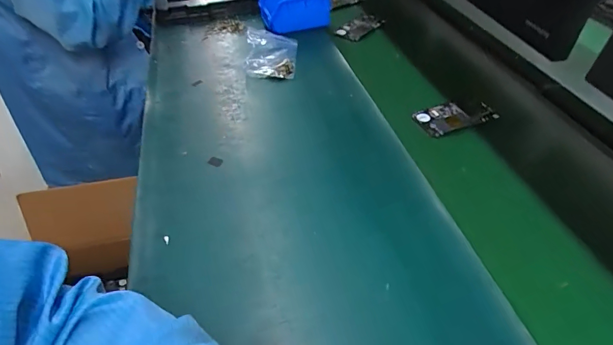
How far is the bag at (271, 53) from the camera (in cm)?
73.1
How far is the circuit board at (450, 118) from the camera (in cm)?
60.9
